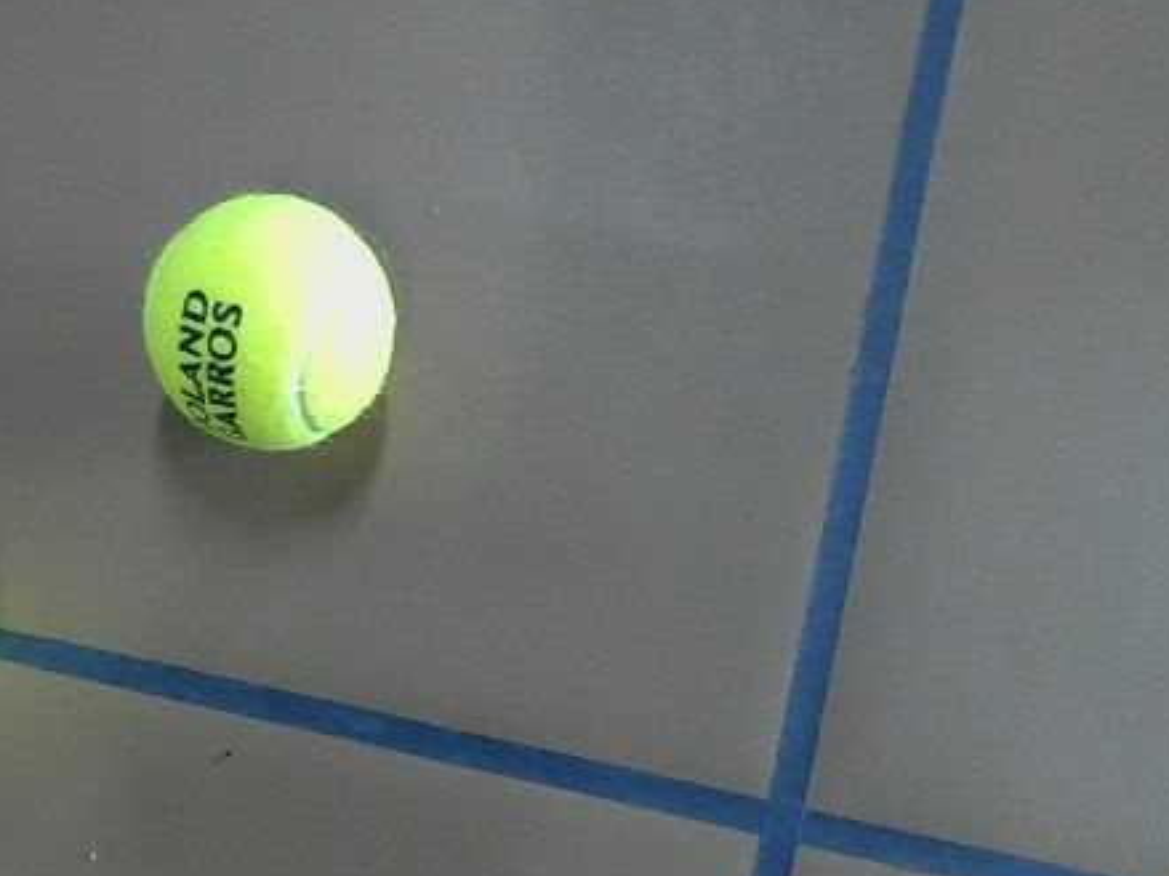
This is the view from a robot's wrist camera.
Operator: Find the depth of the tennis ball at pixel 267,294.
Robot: Around 30.6 centimeters
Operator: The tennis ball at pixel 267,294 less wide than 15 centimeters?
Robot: Yes
